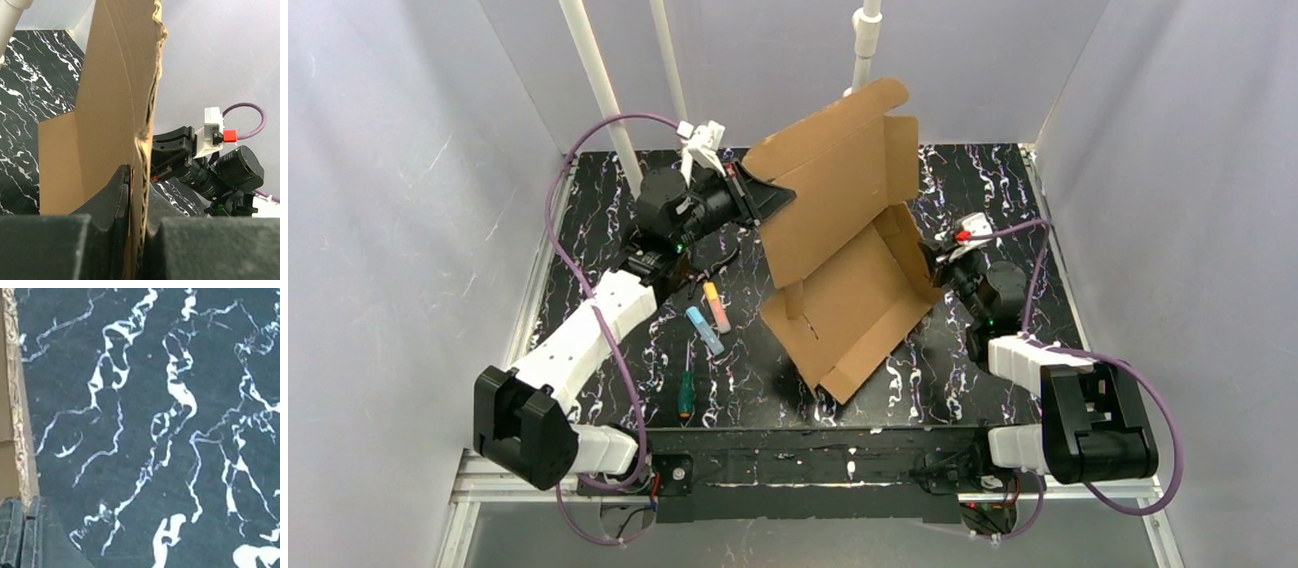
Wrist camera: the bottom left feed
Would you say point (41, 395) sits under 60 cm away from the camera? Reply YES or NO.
YES.
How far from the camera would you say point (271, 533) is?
I'd say 34.8 cm.
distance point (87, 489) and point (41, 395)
8.4 cm or so.
